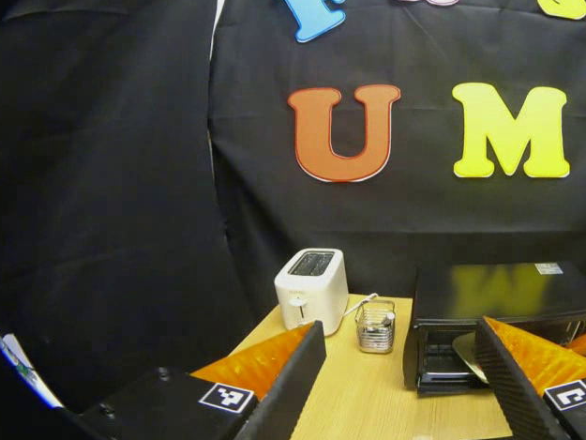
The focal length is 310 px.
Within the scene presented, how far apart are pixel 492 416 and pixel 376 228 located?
586 millimetres

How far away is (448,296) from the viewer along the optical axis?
15.29 inches

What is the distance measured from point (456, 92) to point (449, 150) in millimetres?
177

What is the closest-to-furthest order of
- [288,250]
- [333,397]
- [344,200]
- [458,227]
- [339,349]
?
[333,397], [339,349], [458,227], [344,200], [288,250]

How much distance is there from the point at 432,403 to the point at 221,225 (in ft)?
2.478

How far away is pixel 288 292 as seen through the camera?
58.2 centimetres

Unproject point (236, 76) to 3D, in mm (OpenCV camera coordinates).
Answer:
(-204, -463, 795)

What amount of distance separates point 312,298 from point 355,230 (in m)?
0.301

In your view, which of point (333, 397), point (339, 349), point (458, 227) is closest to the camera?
point (333, 397)

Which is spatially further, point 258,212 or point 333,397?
point 258,212

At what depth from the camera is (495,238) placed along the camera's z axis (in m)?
0.642

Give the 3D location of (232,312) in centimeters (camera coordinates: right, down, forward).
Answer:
(-22.5, 34.4, 95.6)

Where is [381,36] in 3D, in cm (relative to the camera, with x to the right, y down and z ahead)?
(18.8, -55.8, 63.6)

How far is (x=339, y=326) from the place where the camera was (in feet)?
2.054

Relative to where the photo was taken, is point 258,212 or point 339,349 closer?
point 339,349

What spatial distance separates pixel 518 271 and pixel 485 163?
1.203 feet

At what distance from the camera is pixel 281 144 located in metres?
0.820

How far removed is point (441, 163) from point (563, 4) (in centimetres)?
72.2

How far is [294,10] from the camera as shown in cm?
70.2

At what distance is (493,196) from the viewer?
2.053 feet

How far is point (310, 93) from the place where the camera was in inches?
29.65

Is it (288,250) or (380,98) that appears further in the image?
(288,250)

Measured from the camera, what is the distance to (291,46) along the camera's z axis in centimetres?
74.2
